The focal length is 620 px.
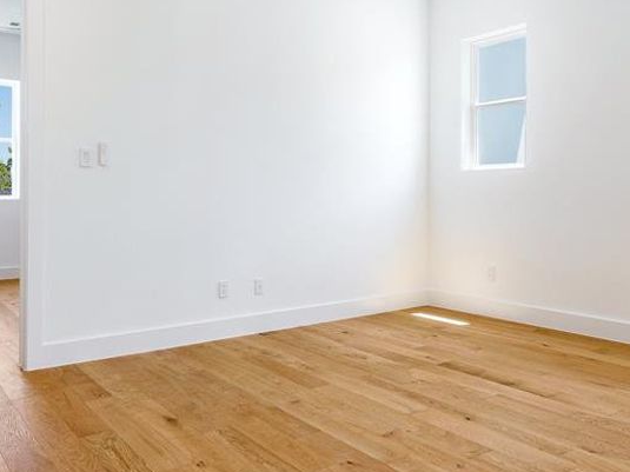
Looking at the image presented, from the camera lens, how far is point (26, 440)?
255 centimetres

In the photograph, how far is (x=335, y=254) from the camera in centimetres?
490

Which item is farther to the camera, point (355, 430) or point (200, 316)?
point (200, 316)

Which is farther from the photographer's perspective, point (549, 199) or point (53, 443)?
point (549, 199)

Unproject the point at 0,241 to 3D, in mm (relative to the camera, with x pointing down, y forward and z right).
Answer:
(55, 7162, -3601)

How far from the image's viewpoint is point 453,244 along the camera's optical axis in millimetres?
5286

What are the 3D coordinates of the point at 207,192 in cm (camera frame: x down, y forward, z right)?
(-30, 417, -72)

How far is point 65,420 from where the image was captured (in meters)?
2.76

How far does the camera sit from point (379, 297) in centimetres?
518

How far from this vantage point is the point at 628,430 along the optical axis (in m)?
2.61

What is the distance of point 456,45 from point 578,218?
185cm

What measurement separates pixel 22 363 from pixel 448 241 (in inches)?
133

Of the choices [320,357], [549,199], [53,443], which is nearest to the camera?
[53,443]

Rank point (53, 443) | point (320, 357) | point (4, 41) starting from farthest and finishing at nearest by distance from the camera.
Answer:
point (4, 41) → point (320, 357) → point (53, 443)

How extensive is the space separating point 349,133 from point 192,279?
1750 millimetres

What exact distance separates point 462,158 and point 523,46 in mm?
1016

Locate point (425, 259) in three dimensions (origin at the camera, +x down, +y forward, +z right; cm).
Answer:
(20, 554, 99)

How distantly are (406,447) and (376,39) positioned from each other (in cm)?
362

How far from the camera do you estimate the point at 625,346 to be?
4.00 metres

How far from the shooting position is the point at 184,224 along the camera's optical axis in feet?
13.4

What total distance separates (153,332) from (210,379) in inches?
30.4

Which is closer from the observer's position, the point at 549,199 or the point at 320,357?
the point at 320,357

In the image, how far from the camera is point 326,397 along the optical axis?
3065 millimetres
